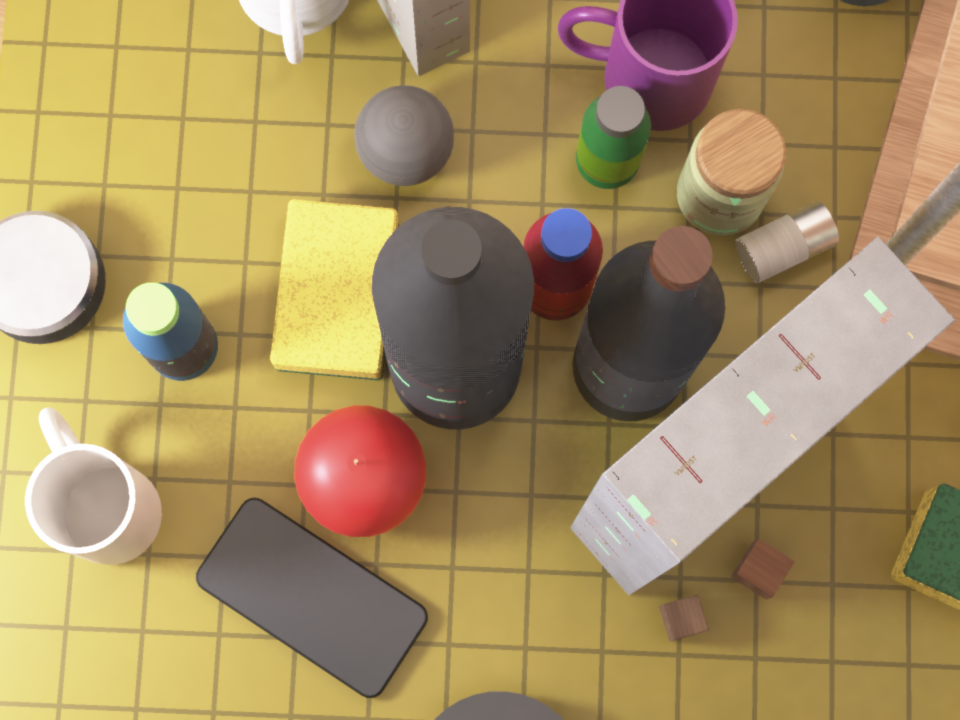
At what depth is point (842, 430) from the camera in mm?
1174

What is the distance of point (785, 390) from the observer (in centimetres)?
89.0

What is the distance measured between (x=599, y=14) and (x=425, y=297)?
12.12 inches

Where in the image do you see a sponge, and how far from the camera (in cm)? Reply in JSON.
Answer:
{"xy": [330, 290], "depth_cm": 115.9}

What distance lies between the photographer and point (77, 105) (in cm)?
121.3

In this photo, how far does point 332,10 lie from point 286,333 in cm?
23.0

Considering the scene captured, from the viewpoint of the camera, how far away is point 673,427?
2.906 ft

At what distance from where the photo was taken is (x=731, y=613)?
1.151m

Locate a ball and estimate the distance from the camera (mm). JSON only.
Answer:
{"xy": [404, 135], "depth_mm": 1143}

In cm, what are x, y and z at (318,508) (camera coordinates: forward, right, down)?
(110.2, -10.1, 9.3)

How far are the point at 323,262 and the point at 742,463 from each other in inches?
15.10

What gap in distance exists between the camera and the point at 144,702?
1.137 meters

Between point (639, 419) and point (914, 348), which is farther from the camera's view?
point (639, 419)

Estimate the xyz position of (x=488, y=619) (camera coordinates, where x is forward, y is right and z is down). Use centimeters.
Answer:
(114.9, 0.6, 16.9)

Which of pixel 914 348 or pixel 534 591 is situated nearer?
pixel 914 348

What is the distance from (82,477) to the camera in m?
1.157

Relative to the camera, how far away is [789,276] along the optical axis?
47.00 inches

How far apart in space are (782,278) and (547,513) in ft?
0.743

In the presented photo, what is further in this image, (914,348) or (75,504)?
(75,504)
